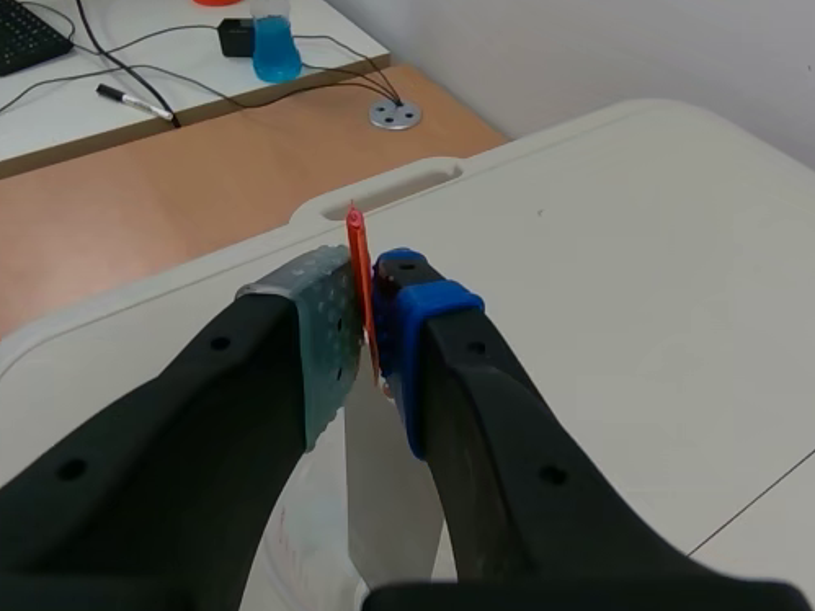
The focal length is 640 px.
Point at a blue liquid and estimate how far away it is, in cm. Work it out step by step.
Location: (276, 57)
Edges: (277, 17), (277, 82)
Apparent size = 82 − 17 = 65 px
Real size ≈ 9.2 cm
Distance from the camera = focal length × real size / apparent size = 640 × 9.2 / 65 = 90.6 cm
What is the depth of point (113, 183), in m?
0.769
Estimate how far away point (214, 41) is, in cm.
100.9
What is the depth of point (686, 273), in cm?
38.7
